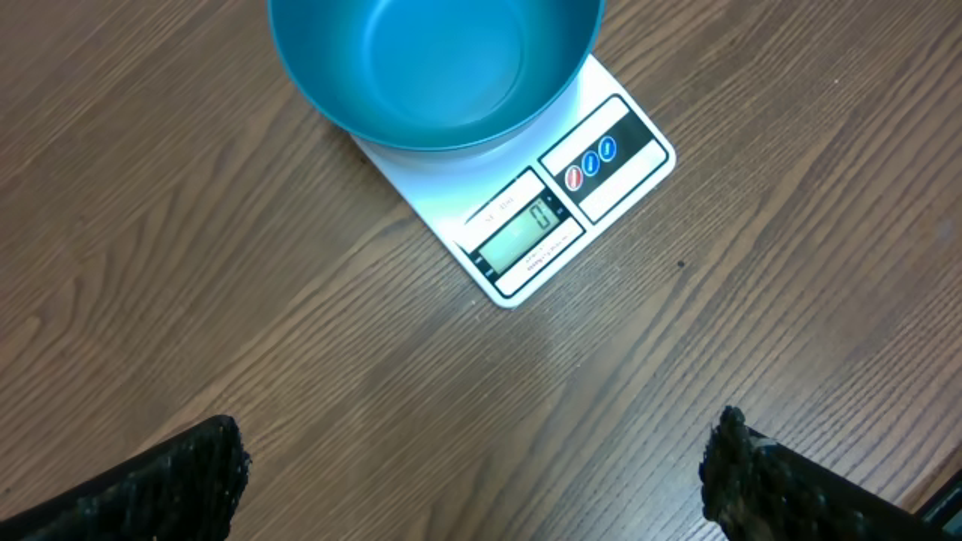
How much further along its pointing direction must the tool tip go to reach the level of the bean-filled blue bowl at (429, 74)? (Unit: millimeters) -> Approximately 258 mm
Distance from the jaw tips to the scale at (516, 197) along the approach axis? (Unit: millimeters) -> Approximately 231 mm
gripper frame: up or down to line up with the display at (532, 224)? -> Down
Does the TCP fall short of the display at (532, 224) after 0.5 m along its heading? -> No
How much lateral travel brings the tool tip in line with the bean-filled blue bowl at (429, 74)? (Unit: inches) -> 1.3 in left
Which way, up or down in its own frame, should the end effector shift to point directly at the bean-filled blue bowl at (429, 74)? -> Up
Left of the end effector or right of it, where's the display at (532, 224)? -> Right
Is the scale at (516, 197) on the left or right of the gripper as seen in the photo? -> Right
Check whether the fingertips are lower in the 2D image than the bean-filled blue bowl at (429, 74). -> Yes
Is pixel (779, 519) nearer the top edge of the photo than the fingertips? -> No
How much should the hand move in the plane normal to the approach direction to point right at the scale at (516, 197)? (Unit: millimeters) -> 22 mm right, 23 mm down
